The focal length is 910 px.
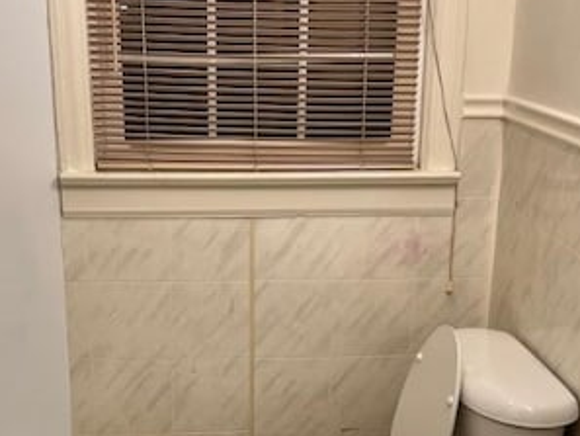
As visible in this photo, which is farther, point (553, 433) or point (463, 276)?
point (463, 276)

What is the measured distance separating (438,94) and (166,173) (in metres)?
0.65

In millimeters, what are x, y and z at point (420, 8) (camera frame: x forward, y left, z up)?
(2142, -294, 470)

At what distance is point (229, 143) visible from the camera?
85.3 inches

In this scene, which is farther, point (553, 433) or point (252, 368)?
point (252, 368)

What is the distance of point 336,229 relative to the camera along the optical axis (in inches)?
86.8

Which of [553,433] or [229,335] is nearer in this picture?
[553,433]

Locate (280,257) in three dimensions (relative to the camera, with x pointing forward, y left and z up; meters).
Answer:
(2.20, 0.02, -0.09)

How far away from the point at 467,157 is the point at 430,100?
16 cm

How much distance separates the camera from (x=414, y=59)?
2.18 metres

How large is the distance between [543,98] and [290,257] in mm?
674

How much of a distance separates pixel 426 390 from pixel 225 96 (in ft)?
2.65

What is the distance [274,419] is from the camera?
231cm

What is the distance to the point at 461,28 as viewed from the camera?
7.01 ft

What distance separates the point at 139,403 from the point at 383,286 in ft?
2.22

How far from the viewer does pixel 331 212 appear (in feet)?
7.19

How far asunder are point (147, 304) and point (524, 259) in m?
0.88

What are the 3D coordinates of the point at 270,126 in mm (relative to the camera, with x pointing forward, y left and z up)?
(2170, 47, 213)

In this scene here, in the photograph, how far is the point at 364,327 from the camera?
2.27 m

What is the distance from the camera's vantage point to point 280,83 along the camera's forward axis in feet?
7.05

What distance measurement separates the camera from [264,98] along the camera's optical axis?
2.15 meters
